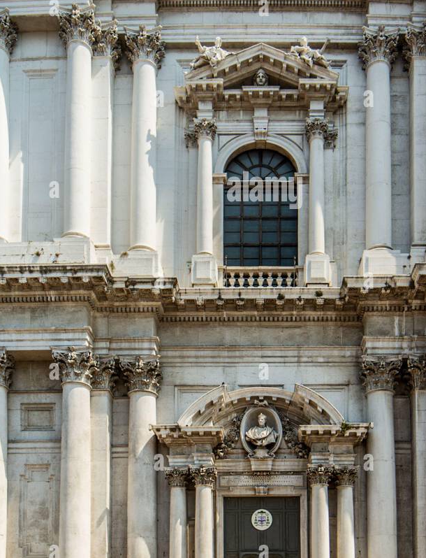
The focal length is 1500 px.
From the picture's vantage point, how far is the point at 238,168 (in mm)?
40105

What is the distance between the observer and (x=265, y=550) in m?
37.6

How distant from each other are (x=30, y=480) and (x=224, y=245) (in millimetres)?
7888

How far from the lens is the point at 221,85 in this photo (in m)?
39.4

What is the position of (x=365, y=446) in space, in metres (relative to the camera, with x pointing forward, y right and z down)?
(37.35, 3.80, 4.16)

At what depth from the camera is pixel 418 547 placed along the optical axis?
3640 centimetres

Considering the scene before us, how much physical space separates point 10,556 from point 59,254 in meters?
7.44

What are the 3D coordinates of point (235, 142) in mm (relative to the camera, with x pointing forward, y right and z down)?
(39771, 602, -3610)

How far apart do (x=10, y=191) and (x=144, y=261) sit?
3976 mm

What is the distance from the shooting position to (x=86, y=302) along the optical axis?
121 ft

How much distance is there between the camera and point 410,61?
39376mm

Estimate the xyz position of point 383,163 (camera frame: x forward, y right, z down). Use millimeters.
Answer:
(38693, 4427, -2995)

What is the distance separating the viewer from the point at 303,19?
132 ft

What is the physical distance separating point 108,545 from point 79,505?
142cm

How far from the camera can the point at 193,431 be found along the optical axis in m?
37.0

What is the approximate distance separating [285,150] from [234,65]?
264 centimetres

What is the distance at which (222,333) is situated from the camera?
1516 inches

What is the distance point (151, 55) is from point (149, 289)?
21.7 ft
